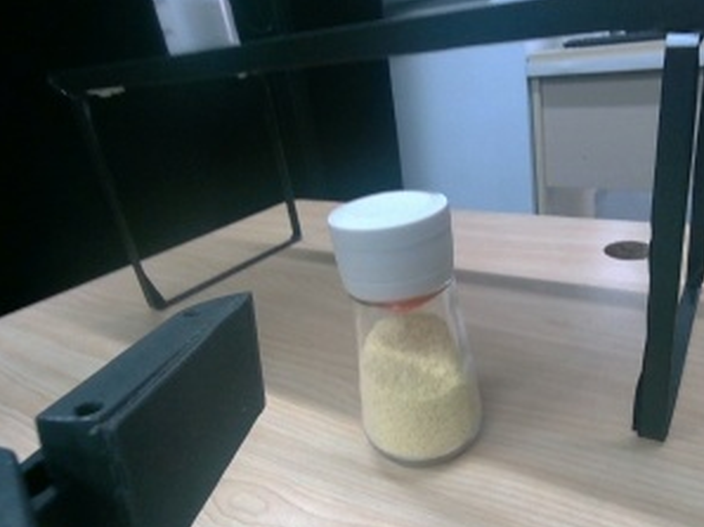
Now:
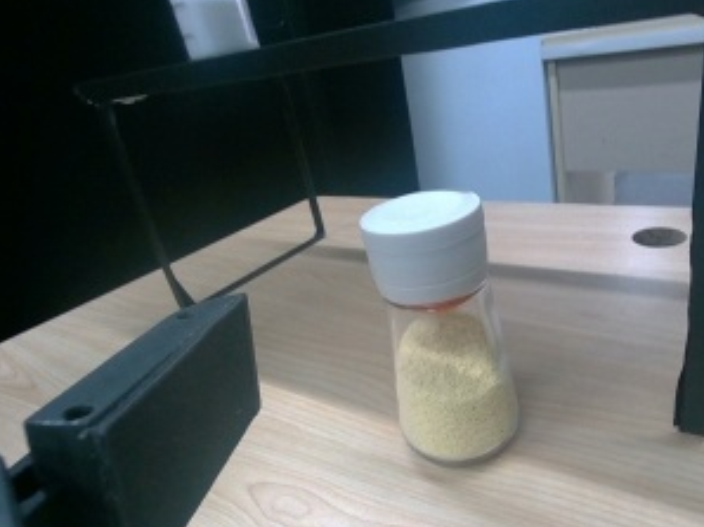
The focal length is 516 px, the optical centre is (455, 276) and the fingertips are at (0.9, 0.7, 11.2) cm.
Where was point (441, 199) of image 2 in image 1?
[409, 198]
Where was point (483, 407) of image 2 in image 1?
[444, 407]
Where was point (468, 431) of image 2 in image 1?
[430, 430]
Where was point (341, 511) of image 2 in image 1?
[299, 509]
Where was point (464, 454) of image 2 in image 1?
[425, 454]
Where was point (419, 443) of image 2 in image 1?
[380, 441]
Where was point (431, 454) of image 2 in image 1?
[392, 453]
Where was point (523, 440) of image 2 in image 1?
[485, 442]
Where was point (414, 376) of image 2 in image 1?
[377, 374]
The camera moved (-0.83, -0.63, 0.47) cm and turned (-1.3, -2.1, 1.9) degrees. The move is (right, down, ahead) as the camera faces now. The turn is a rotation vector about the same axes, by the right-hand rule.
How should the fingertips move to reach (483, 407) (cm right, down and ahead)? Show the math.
Same point in image 1: (444, 407)
Lens distortion: small, but the shift is too small to rely on once the turn is undone
Estimated depth ≈ 29.5 cm
Right of the camera = (x − centre x) × depth / focal length = (483 − 455) × 29.5 / 516 = 1.6 cm
Down from the camera = (y − centre y) × depth / focal length = (407 − 276) × 29.5 / 516 = 7.5 cm
Offset = (right, down, depth) − fingertips = (1.6, 7.5, 29.5) − (0.9, 0.7, 11.2) = (0.7, 6.8, 18.3) cm
Is that point where the fingertips would close? no
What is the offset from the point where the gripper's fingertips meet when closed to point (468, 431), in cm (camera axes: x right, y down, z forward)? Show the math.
Same point in image 1: (430, 430)
Lens distortion: small
With the camera's turn undone = (430, 430) rotated by (1.3, 2.1, -1.9) degrees = (454, 418)
Disparity in x = 454 − 468 = -14 px
Pixels from centre = 454 − 455 = -1 px
Depth = (focal length × move right − pixels from centre × move ahead) / disparity = (516 × (-0.83) − (-1) × 0.47) / (-14) = (-428.28 − (-0.47)) / (-14) = -427.81 / (-14) = 30.6 cm
Right of the camera = (x − centre x) × depth / focal length = (468 − 455) × 30.6 / 516 = 0.8 cm
Down from the camera = (y − centre y) × depth / focal length = (431 − 276) × 30.6 / 516 = 9.2 cm
Offset = (right, down, depth) − fingertips = (0.8, 9.2, 30.6) − (0.9, 0.7, 11.2) = (-0.1, 8.5, 19.4) cm
Is that point where the fingertips would close? no
